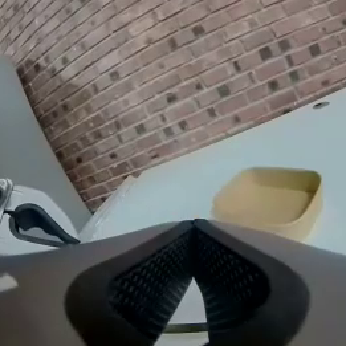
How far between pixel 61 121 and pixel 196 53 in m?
0.675

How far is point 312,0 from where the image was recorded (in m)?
0.409

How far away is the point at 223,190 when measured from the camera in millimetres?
362

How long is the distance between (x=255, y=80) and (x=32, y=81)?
3.258 ft

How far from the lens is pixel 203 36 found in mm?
564

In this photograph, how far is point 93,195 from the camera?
1014 millimetres

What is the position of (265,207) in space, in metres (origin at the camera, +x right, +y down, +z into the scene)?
(0.155, 0.064, 0.325)

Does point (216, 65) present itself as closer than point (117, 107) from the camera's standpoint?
Yes

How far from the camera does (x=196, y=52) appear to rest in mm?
595

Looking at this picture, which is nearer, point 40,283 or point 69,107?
point 40,283

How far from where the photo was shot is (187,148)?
0.773 metres

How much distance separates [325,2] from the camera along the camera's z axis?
0.397m

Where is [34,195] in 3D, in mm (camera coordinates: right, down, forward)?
(-183, 37, 251)

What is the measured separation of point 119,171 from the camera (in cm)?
90.2

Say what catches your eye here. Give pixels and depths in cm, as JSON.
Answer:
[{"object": "tray", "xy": [268, 199], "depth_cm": 33.5}]

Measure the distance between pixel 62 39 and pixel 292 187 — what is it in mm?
957

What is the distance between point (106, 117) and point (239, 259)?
32.08 inches

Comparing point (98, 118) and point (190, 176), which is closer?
point (190, 176)
